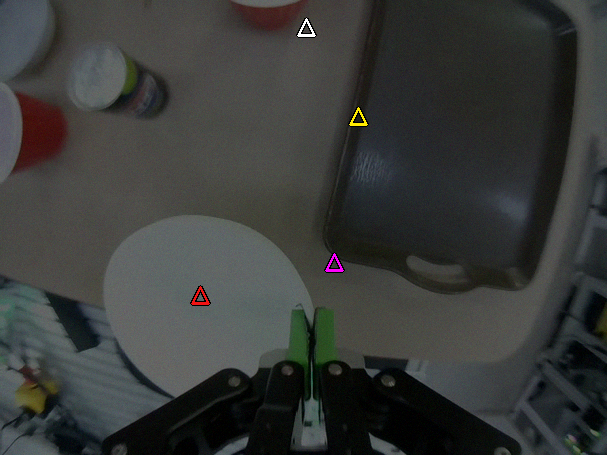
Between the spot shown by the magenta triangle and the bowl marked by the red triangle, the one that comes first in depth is the bowl marked by the red triangle.
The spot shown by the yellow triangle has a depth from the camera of 32.6 cm.
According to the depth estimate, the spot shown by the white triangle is 30.2 cm from the camera.
